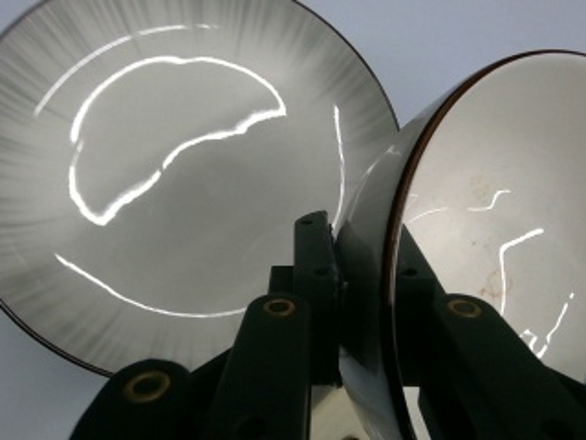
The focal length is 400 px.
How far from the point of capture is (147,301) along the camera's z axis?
0.172 meters

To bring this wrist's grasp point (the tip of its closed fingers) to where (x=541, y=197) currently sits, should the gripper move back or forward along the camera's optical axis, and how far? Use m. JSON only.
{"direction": "forward", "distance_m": 0.022}

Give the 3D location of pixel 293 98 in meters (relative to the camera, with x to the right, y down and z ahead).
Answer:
(0.001, -0.063, 0.207)

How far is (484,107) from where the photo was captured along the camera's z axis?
0.338ft

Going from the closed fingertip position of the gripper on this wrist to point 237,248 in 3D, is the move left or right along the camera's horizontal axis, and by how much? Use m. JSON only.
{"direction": "left", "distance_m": 0.041}

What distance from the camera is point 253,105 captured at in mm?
204

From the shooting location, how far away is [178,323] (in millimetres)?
171

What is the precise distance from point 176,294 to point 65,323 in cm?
4.3

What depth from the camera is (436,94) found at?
0.247 m

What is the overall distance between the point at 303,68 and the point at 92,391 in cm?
17.8

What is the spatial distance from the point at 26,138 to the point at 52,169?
15 millimetres

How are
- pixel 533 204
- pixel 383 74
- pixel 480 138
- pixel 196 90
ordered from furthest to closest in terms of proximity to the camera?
pixel 383 74 > pixel 196 90 > pixel 533 204 > pixel 480 138

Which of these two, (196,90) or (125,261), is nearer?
(125,261)

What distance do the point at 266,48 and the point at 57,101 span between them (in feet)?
0.328

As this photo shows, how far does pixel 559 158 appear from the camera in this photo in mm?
124

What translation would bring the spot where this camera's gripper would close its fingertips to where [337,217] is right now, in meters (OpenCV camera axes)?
(0.008, -0.009, 0.086)

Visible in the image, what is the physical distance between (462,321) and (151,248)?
144 millimetres

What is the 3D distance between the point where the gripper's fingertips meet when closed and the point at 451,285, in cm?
5.9

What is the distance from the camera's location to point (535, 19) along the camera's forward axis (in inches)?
11.07

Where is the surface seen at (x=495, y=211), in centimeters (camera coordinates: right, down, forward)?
(7.2, -0.3, 13.8)

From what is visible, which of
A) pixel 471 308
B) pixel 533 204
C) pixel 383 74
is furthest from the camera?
pixel 383 74

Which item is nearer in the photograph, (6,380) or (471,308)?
(471,308)

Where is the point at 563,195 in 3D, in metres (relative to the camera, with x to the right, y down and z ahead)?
(0.094, -0.009, 0.133)

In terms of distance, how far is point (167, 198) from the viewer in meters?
0.184

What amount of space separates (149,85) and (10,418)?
153 millimetres

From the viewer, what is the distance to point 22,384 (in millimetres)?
165

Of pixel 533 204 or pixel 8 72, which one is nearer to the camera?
pixel 533 204
